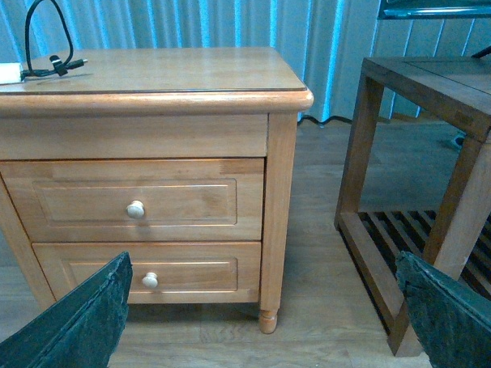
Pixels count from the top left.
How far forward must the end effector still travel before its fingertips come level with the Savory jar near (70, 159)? no Savory jar in view
Give a pixel on any drawer, and its distance along the optical axis in centimeters. (183, 201), 47.4 cm
